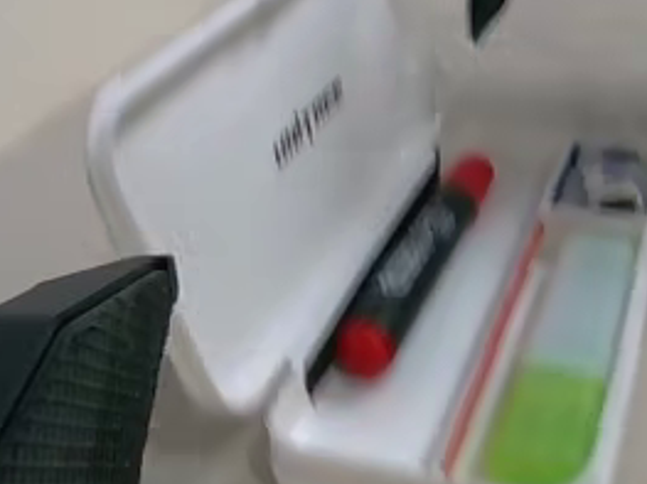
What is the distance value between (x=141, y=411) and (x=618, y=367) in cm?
18.8

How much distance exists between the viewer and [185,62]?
8.79 inches

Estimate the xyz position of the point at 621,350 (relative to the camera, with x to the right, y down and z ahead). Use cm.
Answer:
(8.3, 3.1, 26.3)

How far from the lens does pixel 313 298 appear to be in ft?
0.893

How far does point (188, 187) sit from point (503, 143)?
0.202 meters

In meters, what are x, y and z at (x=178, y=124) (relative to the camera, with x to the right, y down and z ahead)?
(-0.032, -0.026, 0.222)

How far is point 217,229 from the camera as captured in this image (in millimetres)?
235

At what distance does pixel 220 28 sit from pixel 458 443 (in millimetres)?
119

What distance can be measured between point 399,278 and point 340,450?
77mm

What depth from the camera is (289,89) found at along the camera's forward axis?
264 millimetres

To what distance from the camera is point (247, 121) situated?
247 mm

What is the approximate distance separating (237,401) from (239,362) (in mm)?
11

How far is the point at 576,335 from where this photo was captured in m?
0.277

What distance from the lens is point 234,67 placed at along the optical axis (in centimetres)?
24.2

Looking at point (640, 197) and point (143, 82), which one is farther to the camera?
point (640, 197)

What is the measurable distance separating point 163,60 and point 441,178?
18.0 centimetres

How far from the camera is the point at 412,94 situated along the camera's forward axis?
1.081 feet

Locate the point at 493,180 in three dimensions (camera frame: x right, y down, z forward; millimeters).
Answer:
(65, -23, 367)

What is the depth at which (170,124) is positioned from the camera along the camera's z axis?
220 millimetres
